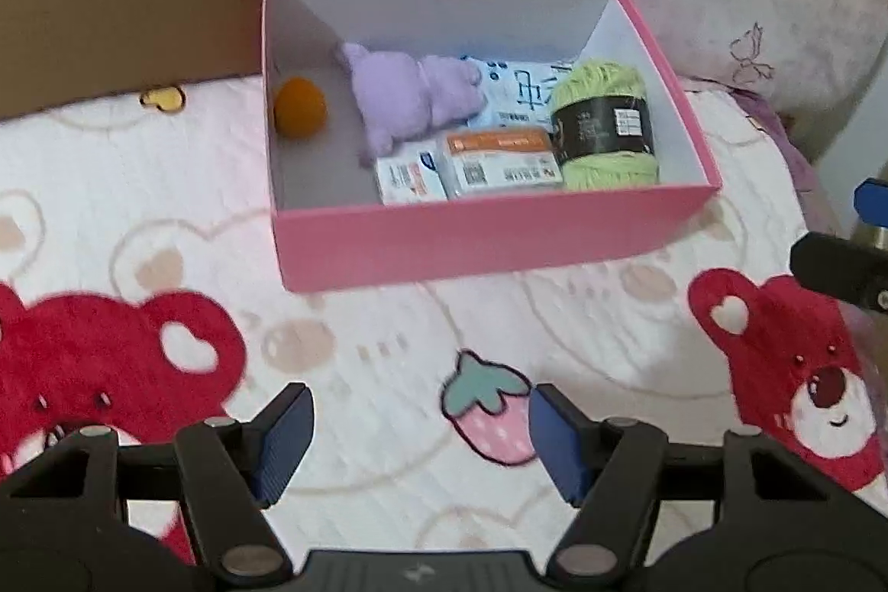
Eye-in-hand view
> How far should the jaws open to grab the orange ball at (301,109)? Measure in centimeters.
About 4.0cm.
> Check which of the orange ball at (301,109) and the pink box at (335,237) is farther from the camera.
The orange ball.
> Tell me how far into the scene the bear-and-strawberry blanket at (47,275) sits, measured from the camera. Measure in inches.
About 13.8in.
